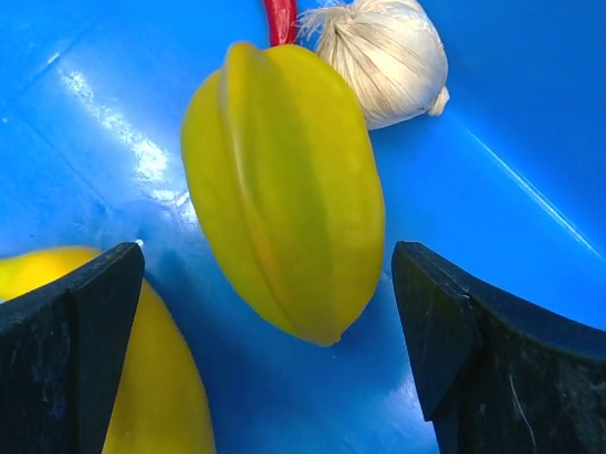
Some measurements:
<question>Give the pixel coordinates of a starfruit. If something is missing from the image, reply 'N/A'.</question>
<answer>[282, 189]</answer>
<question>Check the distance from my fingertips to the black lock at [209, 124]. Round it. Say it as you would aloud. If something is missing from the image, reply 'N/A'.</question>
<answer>N/A</answer>
